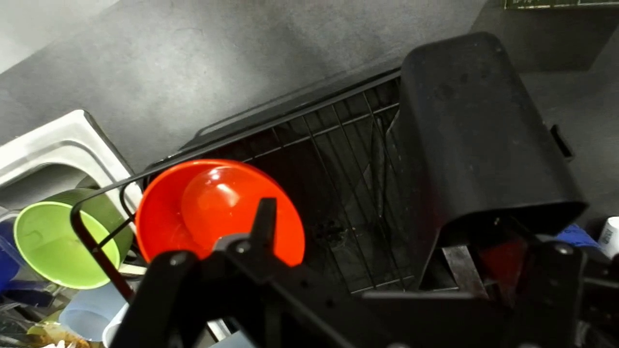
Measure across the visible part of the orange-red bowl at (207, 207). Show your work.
Real size ≈ 13.1 cm
Edges: (137, 210), (298, 213)
Apparent size = √((298 - 137)² + (213 - 210)²) = 161 px
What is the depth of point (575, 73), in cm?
31.6
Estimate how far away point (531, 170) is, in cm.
13.4
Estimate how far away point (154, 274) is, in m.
0.099
